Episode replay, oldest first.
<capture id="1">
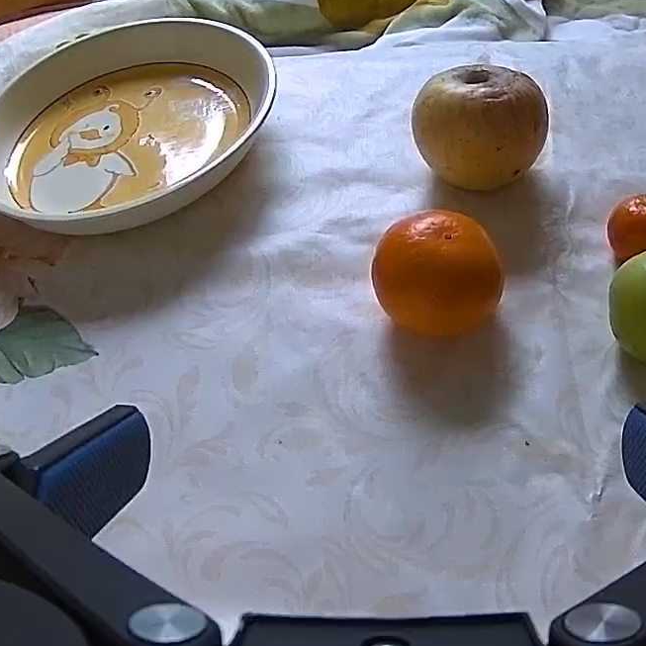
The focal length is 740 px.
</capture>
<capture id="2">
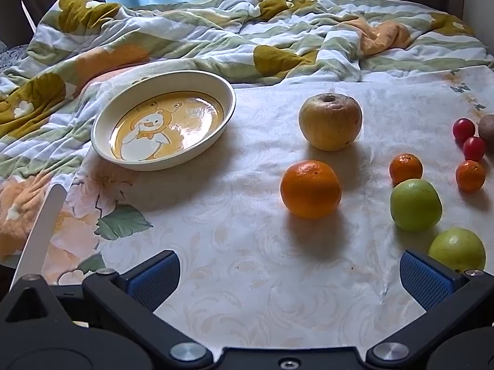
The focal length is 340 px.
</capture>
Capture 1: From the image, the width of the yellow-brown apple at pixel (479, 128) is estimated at 6.9 centimeters.
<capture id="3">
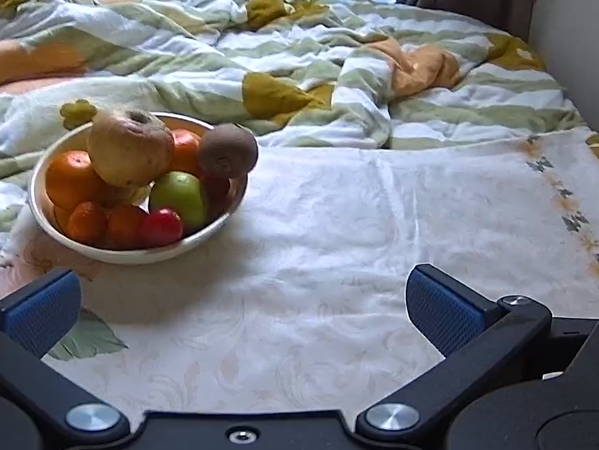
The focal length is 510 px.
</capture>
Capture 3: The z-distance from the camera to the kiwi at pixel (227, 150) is 41.4 centimeters.
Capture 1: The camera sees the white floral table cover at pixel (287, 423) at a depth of 30.1 centimeters.
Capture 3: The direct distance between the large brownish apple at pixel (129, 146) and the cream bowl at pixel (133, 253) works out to 8.0 centimeters.
